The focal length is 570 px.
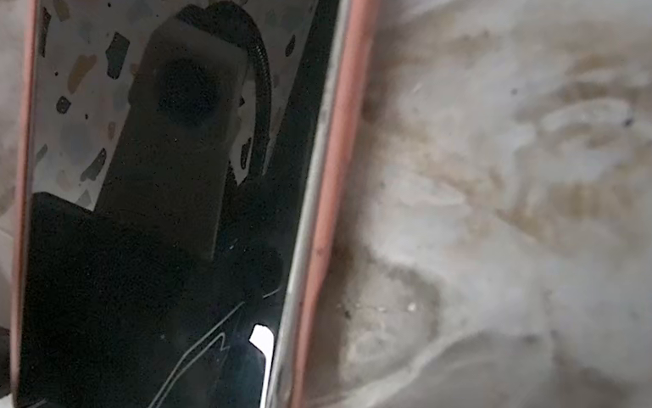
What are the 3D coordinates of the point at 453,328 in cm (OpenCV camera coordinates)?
(2.1, 2.1, 10.3)

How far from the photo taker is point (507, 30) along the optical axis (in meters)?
0.096

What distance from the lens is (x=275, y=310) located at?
9.7 centimetres

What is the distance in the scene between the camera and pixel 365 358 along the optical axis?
0.108m

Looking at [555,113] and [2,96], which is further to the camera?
[2,96]

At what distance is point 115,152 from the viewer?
0.106 m

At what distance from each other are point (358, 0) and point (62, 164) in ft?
0.213

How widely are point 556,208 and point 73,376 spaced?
9.7 cm

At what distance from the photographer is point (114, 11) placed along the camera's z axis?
0.104m

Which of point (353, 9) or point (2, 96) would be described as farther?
point (2, 96)

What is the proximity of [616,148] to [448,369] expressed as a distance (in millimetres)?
41

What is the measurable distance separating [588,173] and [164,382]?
0.079 metres

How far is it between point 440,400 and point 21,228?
0.092 m

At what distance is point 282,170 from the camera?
0.311 feet

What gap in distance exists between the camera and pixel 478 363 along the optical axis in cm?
10.1

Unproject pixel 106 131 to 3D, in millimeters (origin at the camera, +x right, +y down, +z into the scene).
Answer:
(-43, -13, 106)

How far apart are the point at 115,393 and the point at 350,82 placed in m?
0.073

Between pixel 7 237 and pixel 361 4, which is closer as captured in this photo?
pixel 361 4

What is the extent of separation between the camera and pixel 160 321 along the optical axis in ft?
0.344

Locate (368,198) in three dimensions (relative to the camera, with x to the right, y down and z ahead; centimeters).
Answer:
(0.7, -0.1, 10.6)

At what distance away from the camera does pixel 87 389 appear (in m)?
0.112
